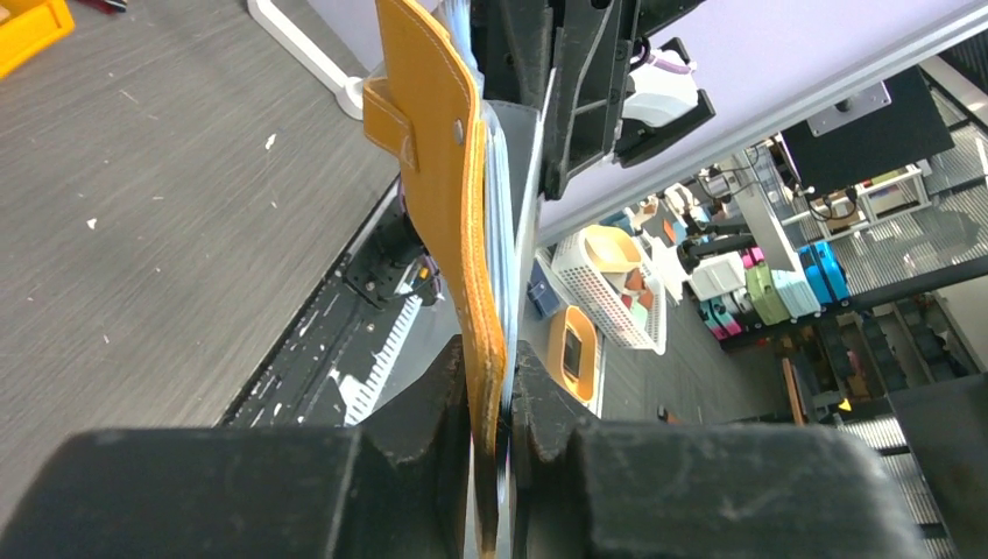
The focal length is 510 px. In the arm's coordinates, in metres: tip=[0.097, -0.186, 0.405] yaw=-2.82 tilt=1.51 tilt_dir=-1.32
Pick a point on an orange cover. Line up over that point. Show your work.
Orange cover: at (449, 175)
Where the gripper would land: (92, 510)
Offset right in the picture ≈ -0.038 m, after correcting for the viewing angle (in raw pixels, the point is right of the landing spot)
Offset up in the picture ≈ 0.026 m
Picture right, in the arm's axes = (cos(yaw), sin(yaw)) = (cos(-2.82), sin(-2.82)) = (-0.949, -0.316)
Picture up, in the arm's axes = (-sin(yaw), cos(yaw)) = (0.316, -0.949)
Move = offset right * picture right + offset up * picture up = -0.038 * (-0.949, -0.316) + 0.026 * (0.316, -0.949) = (0.044, -0.013) m
Target = tip + move = (0.097, -0.186) + (0.044, -0.013) = (0.141, -0.199) m
Distance to move = sqrt(0.044^2 + (-0.013)^2) = 0.046 m
Lined up before the move (within 0.02 m)? 0.046 >= 0.02, so no
